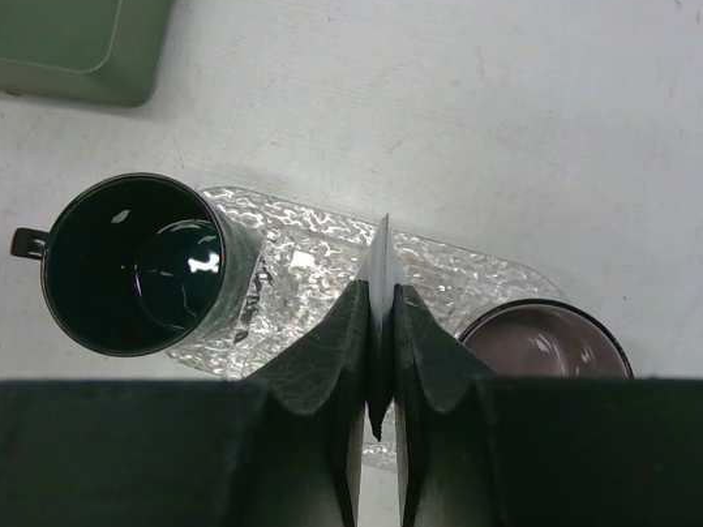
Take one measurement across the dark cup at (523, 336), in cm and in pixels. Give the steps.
Actual size ≈ 7.0 cm
Edge pixels: (461, 335), (614, 339)
Size in pixels = √((614 - 461)² + (339 - 335)²) = 153 px
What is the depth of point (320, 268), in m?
0.330
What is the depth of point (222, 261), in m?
0.244
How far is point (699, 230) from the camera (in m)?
0.336
